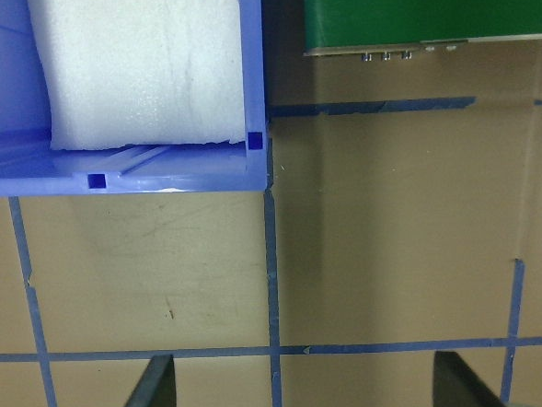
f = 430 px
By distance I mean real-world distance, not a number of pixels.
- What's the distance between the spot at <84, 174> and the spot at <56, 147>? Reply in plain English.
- The real-world distance between the spot at <84, 174> and the spot at <56, 147> is approximately 4.9 inches.
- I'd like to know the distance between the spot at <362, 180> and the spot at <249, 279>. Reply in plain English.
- The straight-line distance between the spot at <362, 180> and the spot at <249, 279> is 5.7 inches.
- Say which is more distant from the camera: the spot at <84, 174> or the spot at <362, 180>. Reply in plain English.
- Between the spot at <362, 180> and the spot at <84, 174>, the one that lies farther from the camera is the spot at <362, 180>.
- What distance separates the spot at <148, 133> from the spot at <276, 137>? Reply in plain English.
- The spot at <276, 137> lies at a distance from the spot at <148, 133> of about 4.4 inches.
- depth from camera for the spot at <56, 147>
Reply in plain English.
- Measured from the camera, the spot at <56, 147> is 13.9 inches away.
